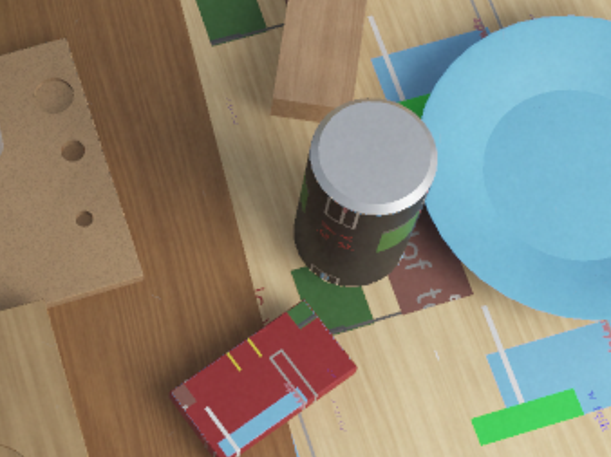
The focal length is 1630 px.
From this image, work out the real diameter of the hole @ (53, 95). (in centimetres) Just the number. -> 2.4
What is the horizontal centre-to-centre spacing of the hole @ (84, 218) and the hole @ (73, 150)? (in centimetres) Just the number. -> 4.4
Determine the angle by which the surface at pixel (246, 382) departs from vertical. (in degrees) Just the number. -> 90
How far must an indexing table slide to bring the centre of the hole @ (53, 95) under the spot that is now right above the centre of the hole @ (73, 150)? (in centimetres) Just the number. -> 3.8
